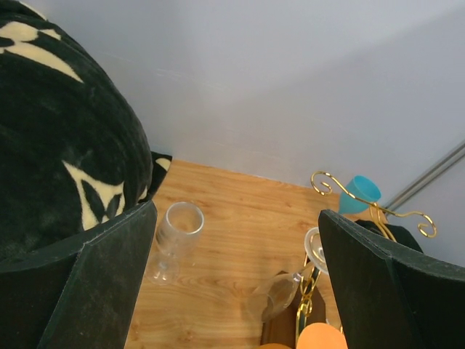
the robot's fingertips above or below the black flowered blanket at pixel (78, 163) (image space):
below
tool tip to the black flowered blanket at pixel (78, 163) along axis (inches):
5.4
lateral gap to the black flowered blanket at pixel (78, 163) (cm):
left: 18.7
